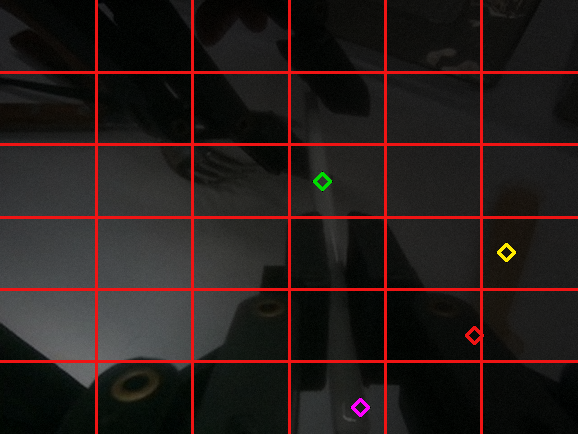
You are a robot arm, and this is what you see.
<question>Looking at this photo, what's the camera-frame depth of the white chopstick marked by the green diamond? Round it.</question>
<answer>Around 12 cm.</answer>
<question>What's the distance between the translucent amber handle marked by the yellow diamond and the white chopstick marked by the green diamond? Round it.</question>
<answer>Looks like 10 cm.</answer>
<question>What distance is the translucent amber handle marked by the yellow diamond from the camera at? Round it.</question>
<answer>16 cm or so.</answer>
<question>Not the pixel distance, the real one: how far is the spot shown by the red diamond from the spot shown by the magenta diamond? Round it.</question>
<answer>3 cm or so.</answer>
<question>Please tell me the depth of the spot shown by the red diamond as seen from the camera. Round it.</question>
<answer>Roughly 6 cm from the viewpoint.</answer>
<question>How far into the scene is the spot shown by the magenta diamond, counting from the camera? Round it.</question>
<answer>Estimated at 7 cm.</answer>
